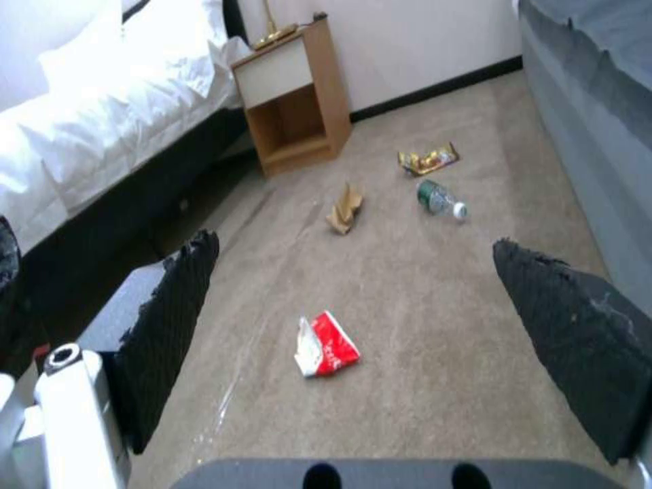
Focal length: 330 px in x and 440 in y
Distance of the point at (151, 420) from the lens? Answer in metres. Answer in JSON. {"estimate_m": 0.078}
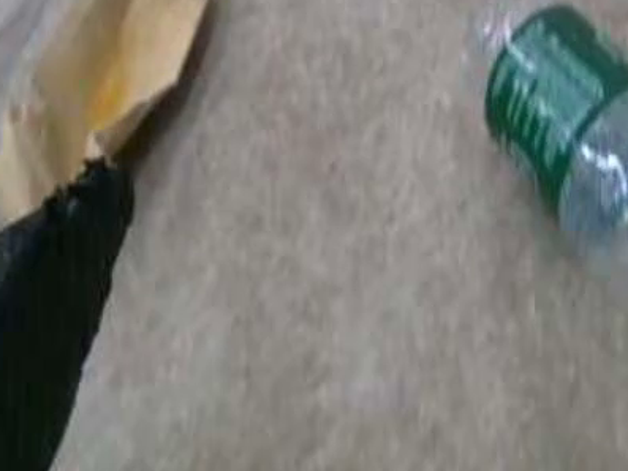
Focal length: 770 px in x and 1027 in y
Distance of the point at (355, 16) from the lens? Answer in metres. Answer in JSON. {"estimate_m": 0.461}
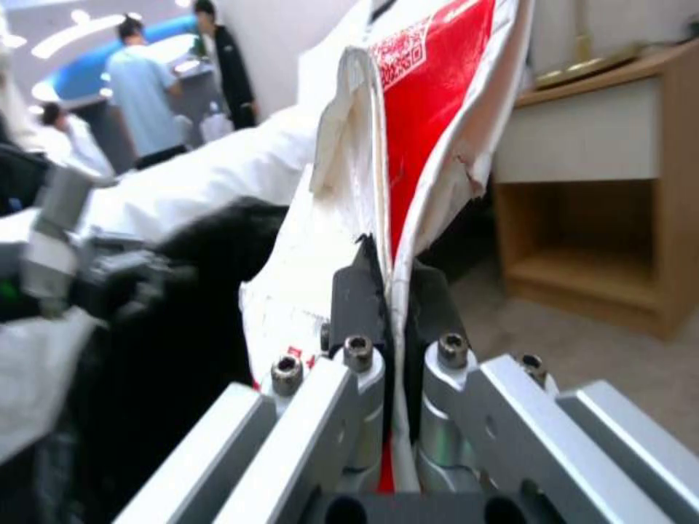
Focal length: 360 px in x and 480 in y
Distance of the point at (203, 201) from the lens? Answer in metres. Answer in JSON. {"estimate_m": 0.658}
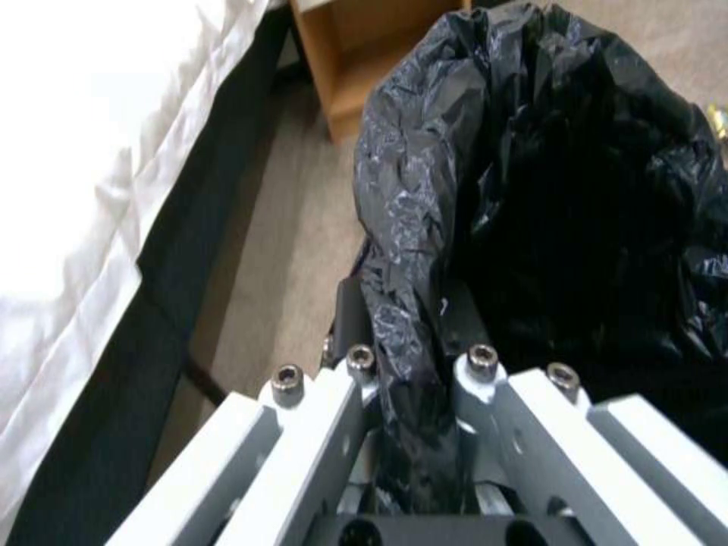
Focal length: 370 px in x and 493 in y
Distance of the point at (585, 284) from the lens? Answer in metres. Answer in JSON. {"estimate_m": 0.188}
